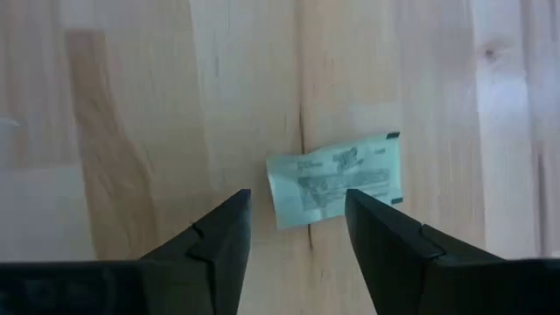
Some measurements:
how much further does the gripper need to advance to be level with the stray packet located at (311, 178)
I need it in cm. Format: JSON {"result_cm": 1.4}
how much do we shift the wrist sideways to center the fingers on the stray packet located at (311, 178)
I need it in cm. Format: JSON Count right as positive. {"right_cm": 0.4}
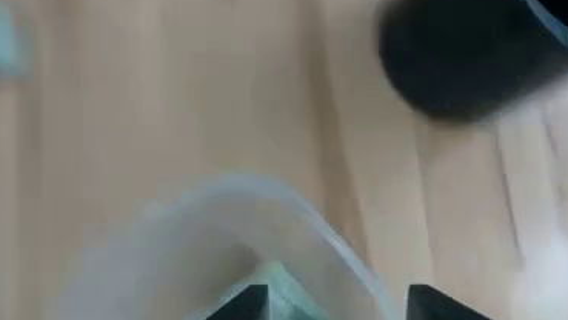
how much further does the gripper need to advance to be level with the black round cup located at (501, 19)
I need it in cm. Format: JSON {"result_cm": 10.6}
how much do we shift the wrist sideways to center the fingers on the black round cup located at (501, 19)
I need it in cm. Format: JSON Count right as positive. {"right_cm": 6.3}
